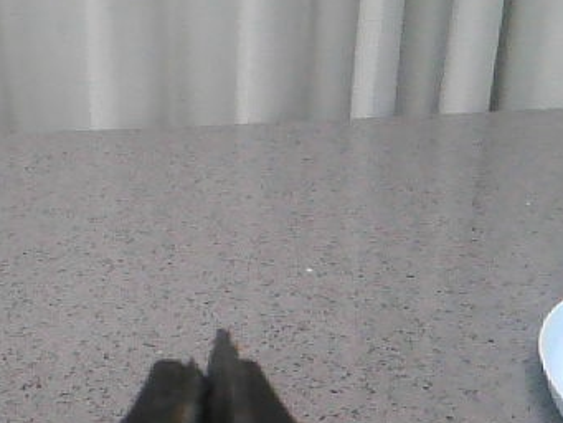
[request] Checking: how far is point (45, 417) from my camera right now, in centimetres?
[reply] 36 cm
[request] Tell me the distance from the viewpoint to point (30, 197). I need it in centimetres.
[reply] 58 cm
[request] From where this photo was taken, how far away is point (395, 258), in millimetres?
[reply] 514 mm
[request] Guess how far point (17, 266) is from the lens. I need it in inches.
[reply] 19 in
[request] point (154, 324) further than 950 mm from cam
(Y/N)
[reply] N
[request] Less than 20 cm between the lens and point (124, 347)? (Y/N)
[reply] N
